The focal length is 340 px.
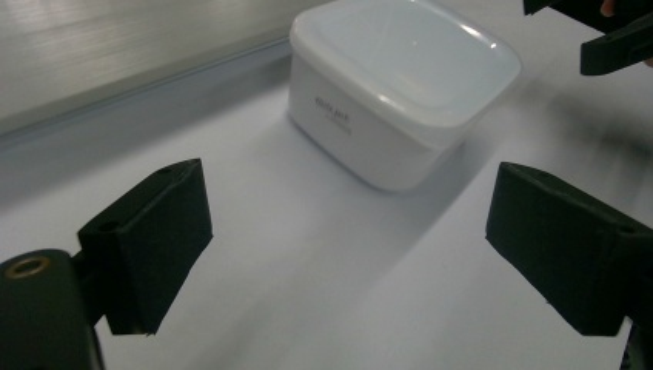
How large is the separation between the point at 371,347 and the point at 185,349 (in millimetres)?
80

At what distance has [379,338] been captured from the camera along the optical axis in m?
0.15

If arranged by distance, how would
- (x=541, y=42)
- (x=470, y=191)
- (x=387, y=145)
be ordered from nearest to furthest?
1. (x=387, y=145)
2. (x=470, y=191)
3. (x=541, y=42)

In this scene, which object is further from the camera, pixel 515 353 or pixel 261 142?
pixel 261 142

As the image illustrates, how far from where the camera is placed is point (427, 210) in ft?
0.68

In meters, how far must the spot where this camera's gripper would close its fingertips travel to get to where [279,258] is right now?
0.07

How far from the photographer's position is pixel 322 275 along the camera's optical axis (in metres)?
0.17

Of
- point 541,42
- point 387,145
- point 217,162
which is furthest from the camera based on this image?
point 541,42

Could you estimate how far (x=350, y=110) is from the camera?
0.17m

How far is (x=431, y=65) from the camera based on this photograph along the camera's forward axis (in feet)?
0.68

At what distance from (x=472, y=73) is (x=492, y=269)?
116mm

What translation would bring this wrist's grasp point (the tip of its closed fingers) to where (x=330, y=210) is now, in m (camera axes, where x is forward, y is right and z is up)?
(0.081, -0.008, -0.012)

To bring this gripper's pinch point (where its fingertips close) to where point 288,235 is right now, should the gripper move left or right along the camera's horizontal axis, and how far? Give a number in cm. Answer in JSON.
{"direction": "left", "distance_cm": 3.0}

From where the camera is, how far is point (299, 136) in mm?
222

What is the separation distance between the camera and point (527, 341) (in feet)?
0.55

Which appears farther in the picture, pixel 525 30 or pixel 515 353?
pixel 525 30

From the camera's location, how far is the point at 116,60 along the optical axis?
207mm

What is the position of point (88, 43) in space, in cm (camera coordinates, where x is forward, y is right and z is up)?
(21.1, -15.2, 9.0)

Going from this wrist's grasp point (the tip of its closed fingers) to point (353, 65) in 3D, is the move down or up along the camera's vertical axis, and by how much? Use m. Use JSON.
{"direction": "up", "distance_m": 0.061}

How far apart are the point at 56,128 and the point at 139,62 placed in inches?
2.42

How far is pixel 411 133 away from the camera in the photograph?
0.16m

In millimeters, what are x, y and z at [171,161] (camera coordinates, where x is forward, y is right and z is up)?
(190, -88, 14)

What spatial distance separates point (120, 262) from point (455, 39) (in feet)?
0.73

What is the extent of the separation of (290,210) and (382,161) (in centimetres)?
5.8

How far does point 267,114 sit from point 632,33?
0.22 metres

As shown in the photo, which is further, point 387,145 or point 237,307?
point 387,145

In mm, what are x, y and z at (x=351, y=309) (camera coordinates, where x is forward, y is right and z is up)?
(160, 12, -59)
